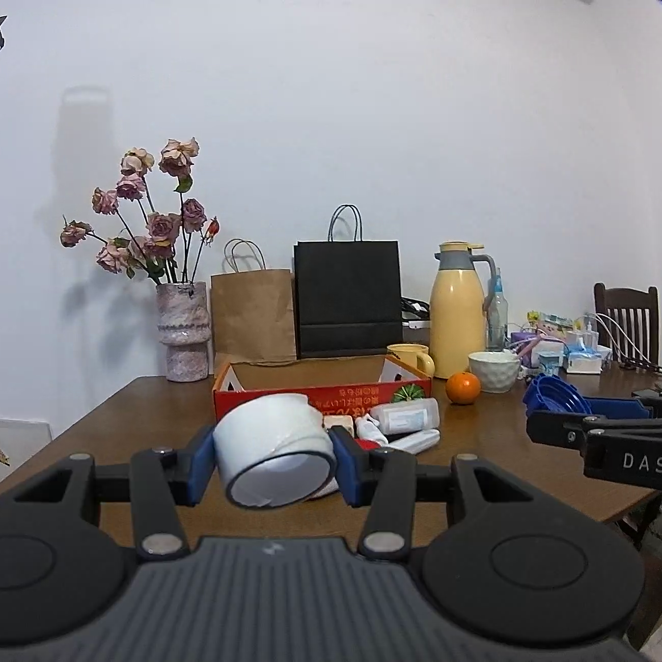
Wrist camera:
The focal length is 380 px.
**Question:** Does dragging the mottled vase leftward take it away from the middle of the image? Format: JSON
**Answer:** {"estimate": "yes"}

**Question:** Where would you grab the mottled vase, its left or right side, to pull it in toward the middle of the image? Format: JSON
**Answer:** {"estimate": "right"}

